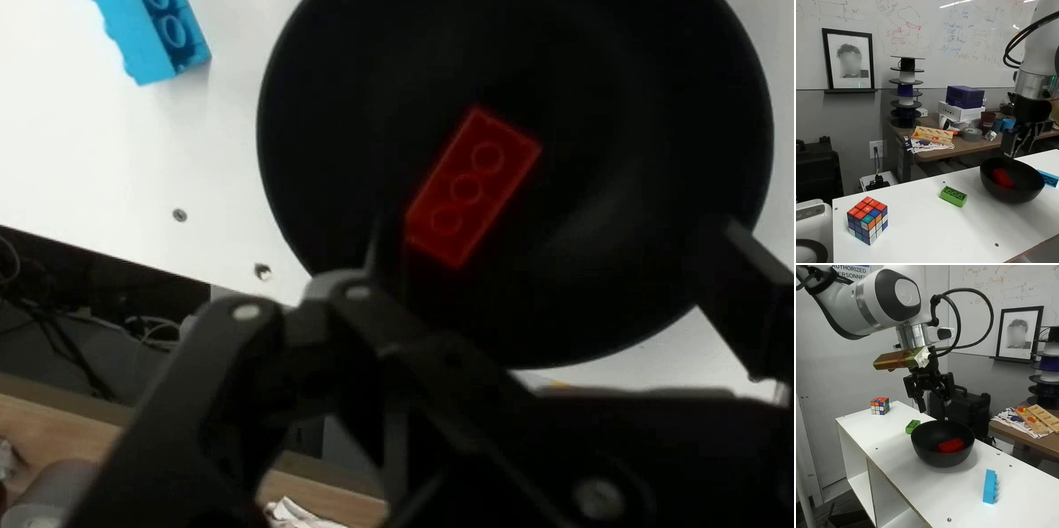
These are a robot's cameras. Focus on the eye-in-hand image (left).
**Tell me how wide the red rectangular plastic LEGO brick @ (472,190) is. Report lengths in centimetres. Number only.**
3.2

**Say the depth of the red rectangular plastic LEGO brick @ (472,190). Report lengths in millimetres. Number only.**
260

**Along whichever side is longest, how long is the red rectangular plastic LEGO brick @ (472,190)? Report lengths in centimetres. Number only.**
6.4

